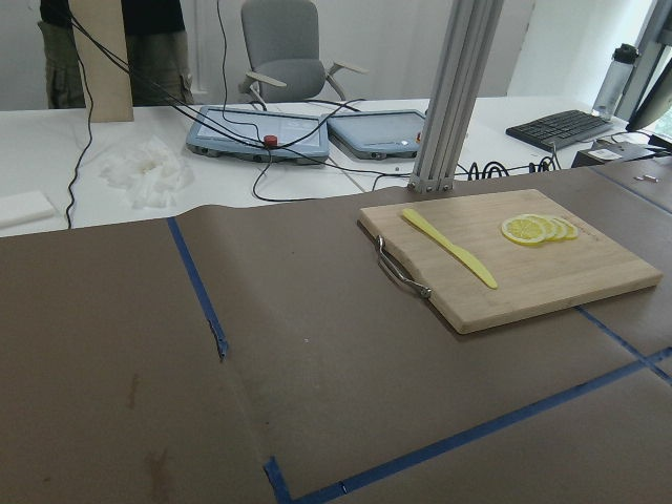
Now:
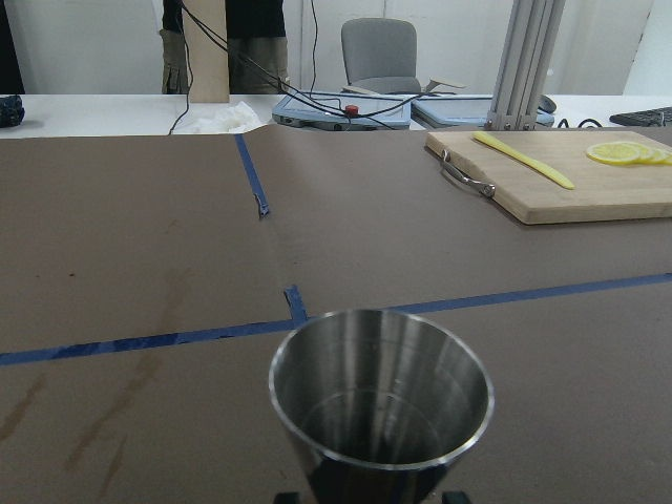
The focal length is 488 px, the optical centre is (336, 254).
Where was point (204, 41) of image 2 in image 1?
[103, 61]
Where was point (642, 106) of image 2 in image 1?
[530, 113]
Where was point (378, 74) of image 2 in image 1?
[282, 57]
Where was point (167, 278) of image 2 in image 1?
[147, 468]
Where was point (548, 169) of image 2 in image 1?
[473, 262]
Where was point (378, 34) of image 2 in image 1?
[280, 16]
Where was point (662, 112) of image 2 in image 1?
[549, 123]
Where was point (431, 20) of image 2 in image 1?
out of view
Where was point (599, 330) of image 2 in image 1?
[532, 470]
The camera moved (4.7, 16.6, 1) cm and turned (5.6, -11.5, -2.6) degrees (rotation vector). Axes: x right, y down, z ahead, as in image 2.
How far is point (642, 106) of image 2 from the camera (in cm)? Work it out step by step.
Same point in image 1: (530, 113)
Lens distortion: small
Corrected for the turn = (530, 113) rotated by (-5.6, 11.5, 2.6) degrees = (655, 163)
Shift in y = 163 - 106 = 57 px
Pixels from centre = 163 - 254 = -91 px
Depth = (focal length * move down - pixels from centre * move ahead) / shift = (488 * 16.6 - (-91) * 1) / 57 = (8100.8 - (-91)) / 57 = 8191.8 / 57 = 143.7 cm
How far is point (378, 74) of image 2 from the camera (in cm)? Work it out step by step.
Same point in image 1: (282, 57)
Lens distortion: small
Corrected for the turn = (282, 57) rotated by (-5.6, 11.5, 2.6) degrees = (388, 111)
Shift in y = 111 - 74 = 37 px
Pixels from centre = 111 - 254 = -143 px
Depth = (focal length * move down - pixels from centre * move ahead) / shift = (488 * 16.6 - (-143) * 1) / 37 = (8100.8 - (-143)) / 37 = 8243.8 / 37 = 222.8 cm
